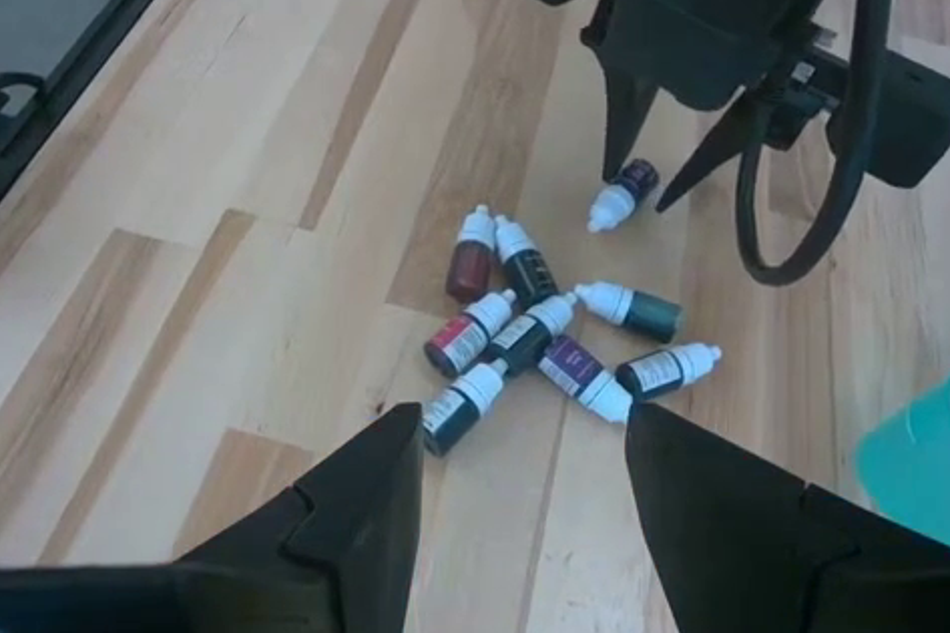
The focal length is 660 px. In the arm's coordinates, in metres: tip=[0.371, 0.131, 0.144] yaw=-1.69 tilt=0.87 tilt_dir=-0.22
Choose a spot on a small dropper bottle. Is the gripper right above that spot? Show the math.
Small dropper bottle: pixel (472, 252)
Where the gripper would land: (439, 563)
Gap right in the image ≈ 0.011 m
Gap up in the image ≈ 0.130 m
Image right, in the arm's axes = (cos(yaw), sin(yaw)) = (cos(-1.69), sin(-1.69)) = (-0.119, -0.993)
Image up, in the arm's axes = (-sin(yaw), cos(yaw)) = (0.993, -0.119)
Move = gap right × image right + gap up × image up = 0.011 × (-0.119, -0.993) + 0.130 × (0.993, -0.119) = (0.128, -0.026) m
Target = tip + move = (0.371, 0.131) + (0.128, -0.026) = (0.499, 0.105) m
Distance to move = √(0.128² + (-0.026)²) = 0.131 m
Lined up (within 0.02 m)? 0.131 ≥ 0.02, so no
